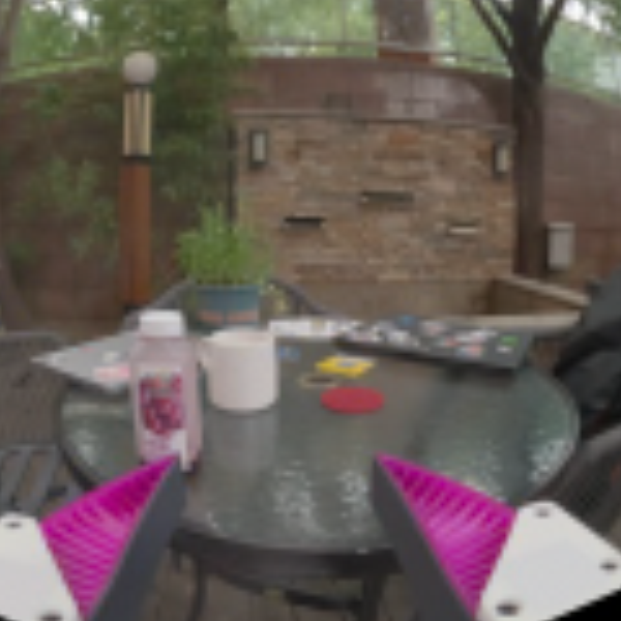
From where this photo was taken, how far away is the small pink cup at column 354, row 401? I need it in feet.
Answer:
about 2.1 feet
I'd like to know how much farther point column 447, row 256 is than point column 323, row 80 from where the camera is. I need it in feet.
Answer:
about 1.7 feet
Give me the direct distance from point column 447, row 256 to the brick wall at column 375, row 183. I need it in feet.
Answer:
about 3.1 feet
is the brick wall at column 375, row 183 further away than 20 feet from cam
Return a boolean.
Answer:
false
